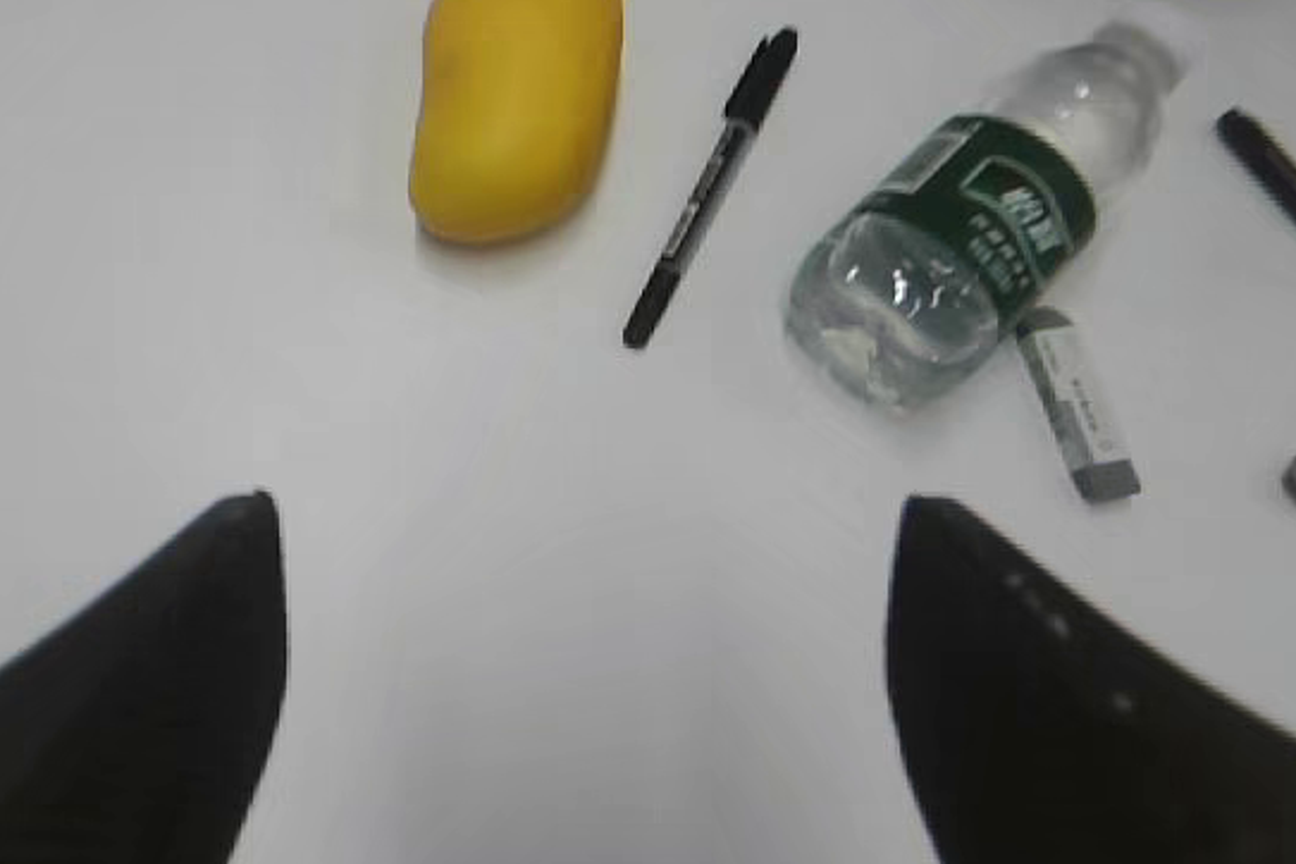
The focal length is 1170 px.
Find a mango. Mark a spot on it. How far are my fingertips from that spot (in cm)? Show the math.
Where the fingertips would meet: at (581, 578), depth ≈ 12.0 cm
Mango: at (523, 27), depth ≈ 36.1 cm
Forward = object depth - fingertip depth = 36.1 - 12.0 = 24.1 cm
Right of the fingertips ≈ -1.3 cm
Down from the fingertips ≈ -10.6 cm
Distance = sqrt(forward^2 + right^2 + down^2) = sqrt(24.1^2 + (-1.3)^2 + (-10.6)^2) = 26.4 cm
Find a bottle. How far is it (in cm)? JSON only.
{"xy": [917, 285], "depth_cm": 33.3}
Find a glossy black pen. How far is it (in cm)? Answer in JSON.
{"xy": [753, 99], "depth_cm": 40.6}
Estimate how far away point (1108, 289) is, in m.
0.396
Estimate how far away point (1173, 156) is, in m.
0.425
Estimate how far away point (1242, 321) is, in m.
0.395
